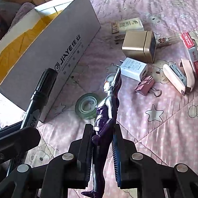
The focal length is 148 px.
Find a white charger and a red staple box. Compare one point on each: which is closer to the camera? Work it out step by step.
White charger: pixel (134, 68), depth ≈ 24.9 cm
Red staple box: pixel (192, 52), depth ≈ 17.9 cm
Compare the depths: 17.9 < 24.9
Answer: red staple box
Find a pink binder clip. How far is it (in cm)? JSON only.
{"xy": [144, 84], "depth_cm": 23.4}
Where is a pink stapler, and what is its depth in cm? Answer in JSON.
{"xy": [179, 76], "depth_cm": 21.1}
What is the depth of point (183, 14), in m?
0.319
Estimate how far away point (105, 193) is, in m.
0.167
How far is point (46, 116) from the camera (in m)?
0.282
